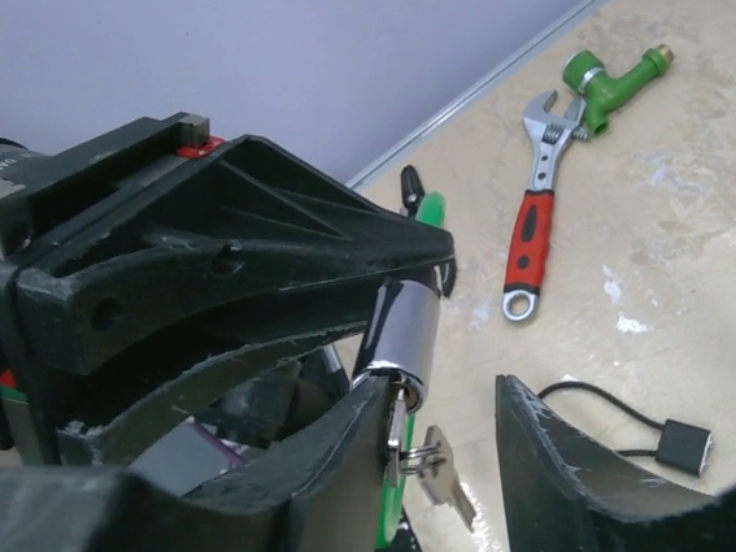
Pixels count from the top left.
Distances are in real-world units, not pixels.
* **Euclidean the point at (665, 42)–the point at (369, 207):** 501 millimeters
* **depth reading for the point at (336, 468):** 89 millimeters
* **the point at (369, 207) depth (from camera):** 199 millimeters
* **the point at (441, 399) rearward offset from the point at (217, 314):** 339 millimeters
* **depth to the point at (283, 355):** 180 millimeters
